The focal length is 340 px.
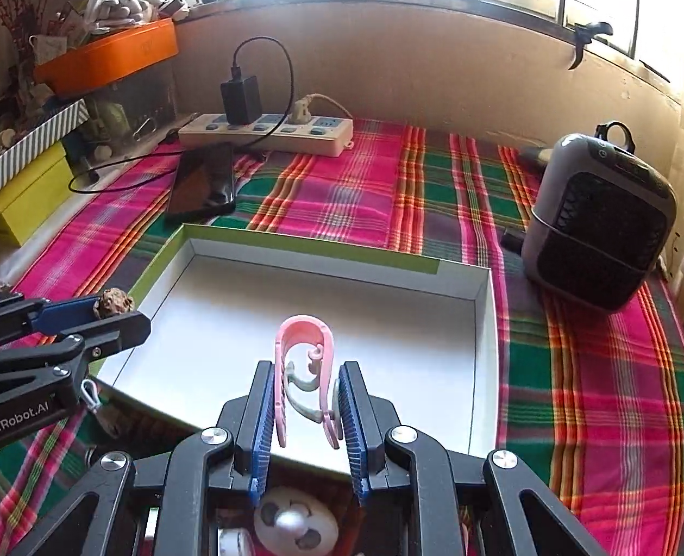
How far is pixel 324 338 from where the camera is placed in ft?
0.388

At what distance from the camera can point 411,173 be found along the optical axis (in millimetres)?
371

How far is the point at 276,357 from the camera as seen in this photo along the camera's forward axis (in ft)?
0.370

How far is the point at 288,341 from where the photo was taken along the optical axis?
0.121 m

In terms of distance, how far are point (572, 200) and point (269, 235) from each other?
223mm

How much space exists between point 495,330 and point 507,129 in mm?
418

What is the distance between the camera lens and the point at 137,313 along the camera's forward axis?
5.86 inches

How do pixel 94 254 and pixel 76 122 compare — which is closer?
pixel 94 254

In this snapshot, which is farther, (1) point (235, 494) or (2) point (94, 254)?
(2) point (94, 254)

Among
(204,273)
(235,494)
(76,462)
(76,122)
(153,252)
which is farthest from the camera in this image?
(76,122)

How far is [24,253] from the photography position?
0.953 feet

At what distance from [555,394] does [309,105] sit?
1.570 feet

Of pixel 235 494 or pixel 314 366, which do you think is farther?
pixel 314 366

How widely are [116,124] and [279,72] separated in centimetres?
29.0

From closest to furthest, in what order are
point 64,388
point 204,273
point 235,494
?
1. point 235,494
2. point 64,388
3. point 204,273

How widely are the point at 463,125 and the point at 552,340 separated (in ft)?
1.274

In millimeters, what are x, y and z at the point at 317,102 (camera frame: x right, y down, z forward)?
(-32, -265, 456)

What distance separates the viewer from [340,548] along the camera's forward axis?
132 millimetres

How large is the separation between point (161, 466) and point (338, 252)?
0.190 meters

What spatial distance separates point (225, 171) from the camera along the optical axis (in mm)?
355

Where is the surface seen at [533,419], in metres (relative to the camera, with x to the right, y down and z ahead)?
(0.128, 0.090, 0.178)

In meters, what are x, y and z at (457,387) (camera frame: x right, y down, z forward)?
(0.075, 0.068, 0.195)

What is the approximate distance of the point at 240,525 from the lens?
0.138 m
